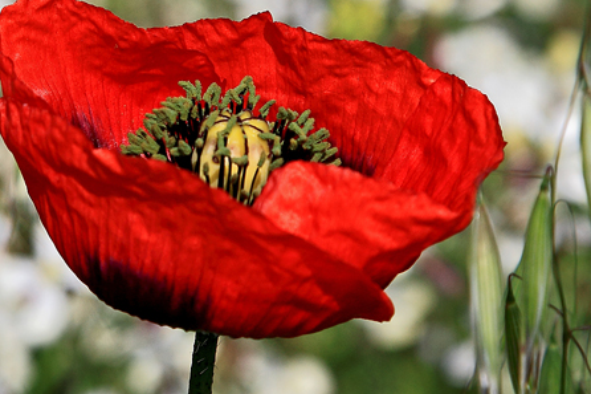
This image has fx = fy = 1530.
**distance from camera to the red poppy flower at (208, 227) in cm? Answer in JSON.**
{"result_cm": 16.7}

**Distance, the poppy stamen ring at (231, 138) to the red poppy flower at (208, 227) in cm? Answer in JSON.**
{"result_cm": 2.3}

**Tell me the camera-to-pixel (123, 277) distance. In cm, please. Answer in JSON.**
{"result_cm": 17.7}

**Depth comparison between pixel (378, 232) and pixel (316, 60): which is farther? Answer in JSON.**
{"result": "pixel (316, 60)"}

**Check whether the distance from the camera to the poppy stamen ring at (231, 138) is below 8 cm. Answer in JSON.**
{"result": false}

